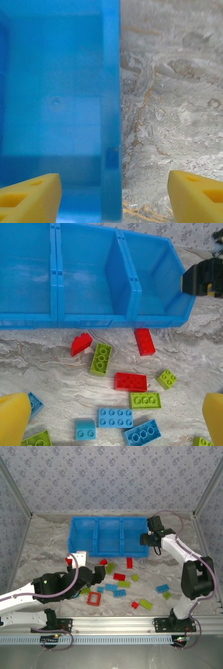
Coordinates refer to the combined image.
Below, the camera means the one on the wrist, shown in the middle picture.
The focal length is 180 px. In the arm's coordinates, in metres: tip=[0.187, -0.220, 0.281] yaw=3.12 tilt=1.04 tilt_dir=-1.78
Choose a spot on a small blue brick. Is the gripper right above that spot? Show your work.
Small blue brick: at (86, 429)
Where the gripper would land: (68, 434)
Offset right in the picture: about 0.026 m
Offset up in the picture: about 0.007 m
Picture right, in the arm's axes = (cos(yaw), sin(yaw)) = (cos(3.12), sin(3.12)) = (-1.000, 0.022)
Picture up, in the arm's axes = (-sin(yaw), cos(yaw)) = (-0.022, -1.000)
Move = offset right * picture right + offset up * picture up = 0.026 * (-1.000, 0.022) + 0.007 * (-0.022, -1.000) = (-0.026, -0.006) m
Goal = tip + move = (0.187, -0.220) + (-0.026, -0.006) = (0.161, -0.226) m
Length of the move = sqrt((-0.026)^2 + (-0.006)^2) = 0.027 m
Lined up (within 0.02 m)? 0.027 >= 0.02, so no
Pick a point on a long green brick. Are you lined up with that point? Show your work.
Long green brick: at (101, 358)
Where the gripper would land: (68, 434)
Offset right in the picture: about 0.048 m
Offset up in the picture: about 0.139 m
Picture right, in the arm's axes = (cos(yaw), sin(yaw)) = (cos(3.12), sin(3.12)) = (-1.000, 0.022)
Picture up, in the arm's axes = (-sin(yaw), cos(yaw)) = (-0.022, -1.000)
Move = offset right * picture right + offset up * picture up = 0.048 * (-1.000, 0.022) + 0.139 * (-0.022, -1.000) = (-0.051, -0.138) m
Goal = tip + move = (0.187, -0.220) + (-0.051, -0.138) = (0.136, -0.358) m
Length of the move = sqrt((-0.051)^2 + (-0.138)^2) = 0.147 m
Lined up (within 0.02 m)? 0.147 >= 0.02, so no
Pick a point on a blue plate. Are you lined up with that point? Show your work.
Blue plate: at (116, 417)
Where the gripper would land: (68, 434)
Offset right in the picture: about 0.078 m
Offset up in the picture: about 0.027 m
Picture right, in the arm's axes = (cos(yaw), sin(yaw)) = (cos(3.12), sin(3.12)) = (-1.000, 0.022)
Picture up, in the arm's axes = (-sin(yaw), cos(yaw)) = (-0.022, -1.000)
Move = offset right * picture right + offset up * picture up = 0.078 * (-1.000, 0.022) + 0.027 * (-0.022, -1.000) = (-0.079, -0.025) m
Goal = tip + move = (0.187, -0.220) + (-0.079, -0.025) = (0.108, -0.245) m
Length of the move = sqrt((-0.079)^2 + (-0.025)^2) = 0.083 m
Lined up (within 0.02 m)? 0.083 >= 0.02, so no
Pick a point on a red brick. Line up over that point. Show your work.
Red brick: at (130, 381)
Where the gripper would land: (68, 434)
Offset right in the picture: about 0.109 m
Offset up in the picture: about 0.095 m
Picture right, in the arm's axes = (cos(yaw), sin(yaw)) = (cos(3.12), sin(3.12)) = (-1.000, 0.022)
Picture up, in the arm's axes = (-sin(yaw), cos(yaw)) = (-0.022, -1.000)
Move = offset right * picture right + offset up * picture up = 0.109 * (-1.000, 0.022) + 0.095 * (-0.022, -1.000) = (-0.111, -0.093) m
Goal = tip + move = (0.187, -0.220) + (-0.111, -0.093) = (0.076, -0.313) m
Length of the move = sqrt((-0.111)^2 + (-0.093)^2) = 0.145 m
Already lined up (within 0.02 m)? 0.145 >= 0.02, so no
